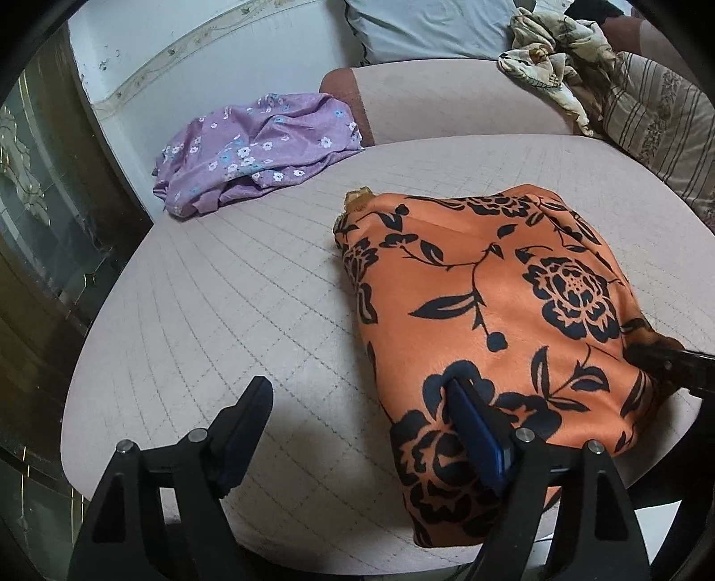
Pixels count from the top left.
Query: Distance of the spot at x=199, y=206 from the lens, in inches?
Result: 18.5 inches
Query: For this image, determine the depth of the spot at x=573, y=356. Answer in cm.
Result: 10.7 centimeters
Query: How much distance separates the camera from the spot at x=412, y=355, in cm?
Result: 12.4 centimeters
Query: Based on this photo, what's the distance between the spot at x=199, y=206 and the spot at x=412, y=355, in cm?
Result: 52.8 centimeters
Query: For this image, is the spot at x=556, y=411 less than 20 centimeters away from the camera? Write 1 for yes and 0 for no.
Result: 1
